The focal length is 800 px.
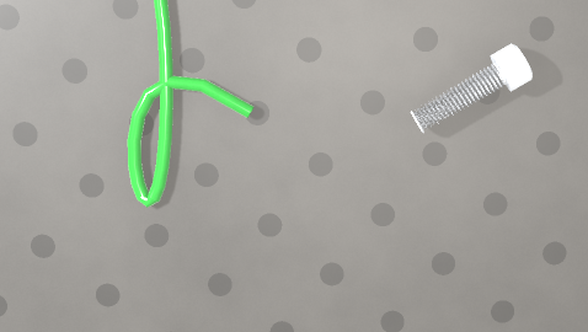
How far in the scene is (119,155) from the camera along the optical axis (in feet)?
1.247

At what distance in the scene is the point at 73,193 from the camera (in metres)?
0.385

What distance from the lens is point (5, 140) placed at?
0.383 meters

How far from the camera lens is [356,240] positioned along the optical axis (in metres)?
0.379

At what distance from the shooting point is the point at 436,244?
376 mm

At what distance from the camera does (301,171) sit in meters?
0.375

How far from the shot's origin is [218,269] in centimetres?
38.7

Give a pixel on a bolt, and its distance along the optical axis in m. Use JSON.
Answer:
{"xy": [477, 86], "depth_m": 0.347}
